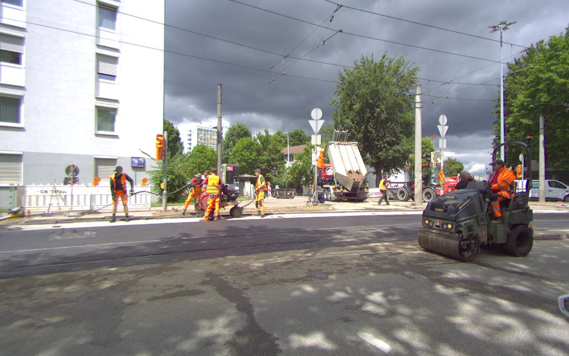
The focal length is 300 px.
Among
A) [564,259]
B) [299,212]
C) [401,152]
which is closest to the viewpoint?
[564,259]

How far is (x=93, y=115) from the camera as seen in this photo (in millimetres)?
16237

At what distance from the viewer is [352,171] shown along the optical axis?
19.9 m

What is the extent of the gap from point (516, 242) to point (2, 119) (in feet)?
68.3

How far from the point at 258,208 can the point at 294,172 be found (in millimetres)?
37649

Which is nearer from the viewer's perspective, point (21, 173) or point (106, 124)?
point (21, 173)

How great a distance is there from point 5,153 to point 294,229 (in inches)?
596

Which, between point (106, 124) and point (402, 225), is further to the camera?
point (106, 124)

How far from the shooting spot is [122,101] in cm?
1686

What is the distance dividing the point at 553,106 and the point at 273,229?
27.7 metres

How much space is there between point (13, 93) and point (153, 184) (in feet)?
25.2

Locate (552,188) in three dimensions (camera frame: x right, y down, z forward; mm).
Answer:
(22569, 827, 24774)

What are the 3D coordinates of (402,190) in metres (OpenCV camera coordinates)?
(8.82, 0.87, 22.09)

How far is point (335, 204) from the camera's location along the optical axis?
16291 mm

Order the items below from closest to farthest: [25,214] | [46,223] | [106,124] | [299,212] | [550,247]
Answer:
1. [550,247]
2. [46,223]
3. [25,214]
4. [299,212]
5. [106,124]

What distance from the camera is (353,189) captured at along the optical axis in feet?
65.1

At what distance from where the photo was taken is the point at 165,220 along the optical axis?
9.69 metres

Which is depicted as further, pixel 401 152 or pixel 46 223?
pixel 401 152

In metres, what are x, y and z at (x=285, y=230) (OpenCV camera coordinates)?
(0.02, 1.38, 8.16)

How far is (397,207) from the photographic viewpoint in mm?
15479

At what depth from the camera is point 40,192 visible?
10.6 meters

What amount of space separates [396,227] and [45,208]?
11798mm

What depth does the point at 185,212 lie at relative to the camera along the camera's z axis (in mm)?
11585
